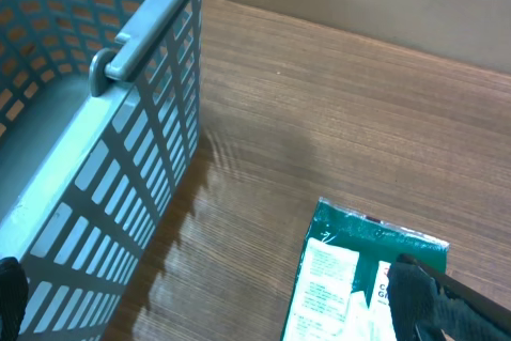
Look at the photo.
Measured left/right from the fingertips, the basket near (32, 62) sits 224 mm left.
The gripper's remaining advance to be level with the basket is 373 mm.
In the gripper frame, the vertical correction needed to align with the green packet is 206 mm down.
The approach-axis offset between the TCP and the green packet is 163 mm.
To center on the green packet, the arm must translate right.
